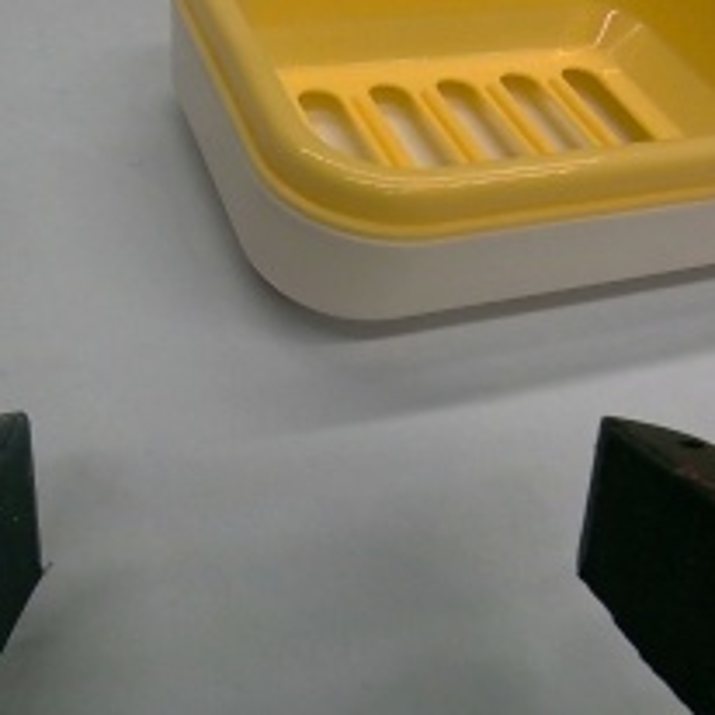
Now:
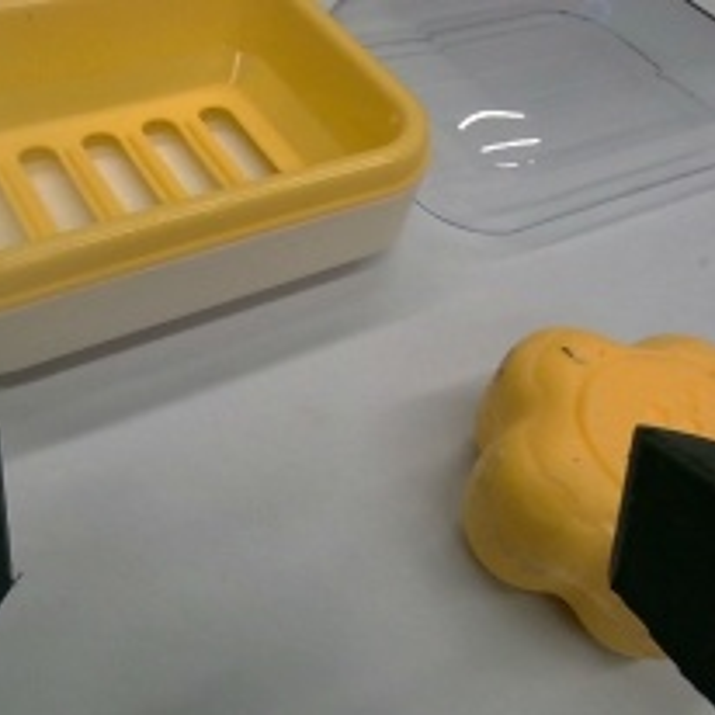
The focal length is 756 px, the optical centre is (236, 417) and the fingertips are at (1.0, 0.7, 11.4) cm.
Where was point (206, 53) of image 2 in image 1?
[575, 6]
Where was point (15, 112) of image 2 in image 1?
[368, 44]
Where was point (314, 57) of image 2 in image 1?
out of view
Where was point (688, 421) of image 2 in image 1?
out of view
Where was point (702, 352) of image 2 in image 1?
out of view
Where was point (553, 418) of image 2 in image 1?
out of view
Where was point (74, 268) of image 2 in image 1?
[515, 203]
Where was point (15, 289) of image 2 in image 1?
[448, 217]
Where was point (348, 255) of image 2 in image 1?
out of view
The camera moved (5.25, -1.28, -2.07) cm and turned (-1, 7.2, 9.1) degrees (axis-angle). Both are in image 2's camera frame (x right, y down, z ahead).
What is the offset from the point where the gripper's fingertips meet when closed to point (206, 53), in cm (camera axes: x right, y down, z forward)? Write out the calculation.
Match in image 1: (575, 6)
Lens distortion: small
With the camera's turn undone = (575, 6) rotated by (1, -7.2, -9.1) degrees = (403, -34)
Shift in x = 403 - 206 = 197 px
Pixels from centre = 403 - 236 = 167 px
Depth = (focal length * move right - pixels from centre * move ahead) / shift = (756 * 5.25 - 167 * (-2.07)) / 197 = (3969 - (-345.69)) / 197 = 4314.69 / 197 = 21.9 cm
Right of the camera = (x - centre x) * depth / focal length = (206 - 236) * 21.9 / 756 = -0.9 cm
Down from the camera = (y - centre y) * depth / focal length = (53 - 417) * 21.9 / 756 = -10.5 cm
From the fingertips = (right, down, depth) - fingertips = (-0.9, -10.5, 21.9) - (1.0, 0.7, 11.4) = (-1.9, -11.2, 10.5) cm
If I closed now, would that point be between the fingertips? no
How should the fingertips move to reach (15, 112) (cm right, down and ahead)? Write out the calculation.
Match in image 1: (368, 44)
Lens distortion: small
With the camera's turn undone = (368, 44) rotated by (1, -7.2, -9.1) degrees = (211, 22)
Shift in x = 211 - 15 = 196 px
Pixels from centre = 211 - 236 = -25 px
Depth = (focal length * move right - pixels from centre * move ahead) / shift = (756 * 5.25 - (-25) * (-2.07)) / 196 = (3969 - 51.75) / 196 = 3917.25 / 196 = 20.0 cm
Right of the camera = (x - centre x) * depth / focal length = (15 - 236) * 20.0 / 756 = -5.8 cm
Down from the camera = (y - centre y) * depth / focal length = (112 - 417) * 20.0 / 756 = -8.1 cm
From the fingertips = (right, down, depth) - fingertips = (-5.8, -8.1, 20.0) - (1.0, 0.7, 11.4) = (-6.8, -8.8, 8.6) cm
If I closed now, would that point be between the fingertips? no
